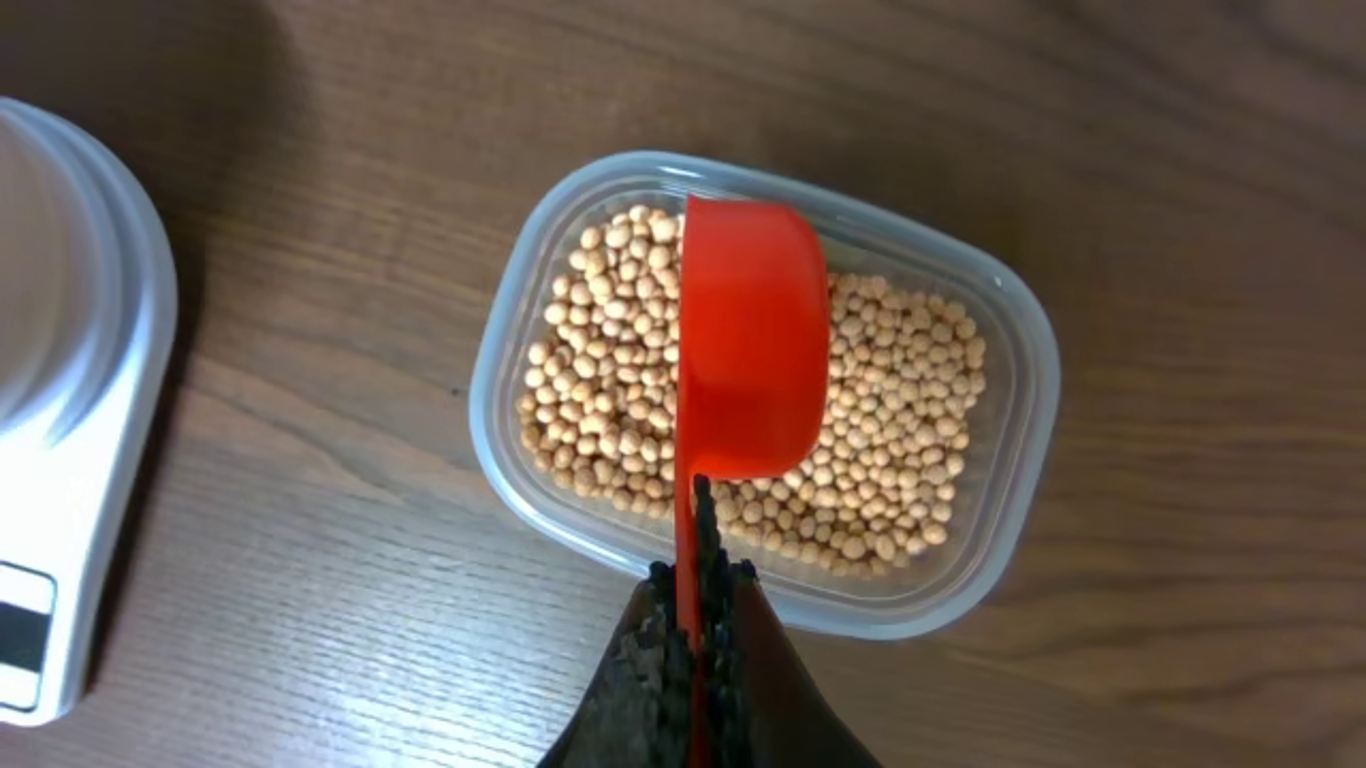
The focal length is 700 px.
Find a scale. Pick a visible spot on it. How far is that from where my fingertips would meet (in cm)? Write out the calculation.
Where the fingertips would meet: at (674, 634), depth ≈ 9.5 cm
Scale: at (88, 267), depth ≈ 23.1 cm
Ahead = object depth − fingertip depth = 23.1 − 9.5 = 13.6 cm
Right of the fingertips ≈ -19.8 cm
Down from the fingertips ≈ -7.3 cm
Distance = √(ahead² + right² + down²) = √(13.6² + (-19.8)² + (-7.3)²) = 25.1 cm
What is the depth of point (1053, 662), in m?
0.263
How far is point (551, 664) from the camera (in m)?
0.266
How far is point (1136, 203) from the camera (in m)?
0.266
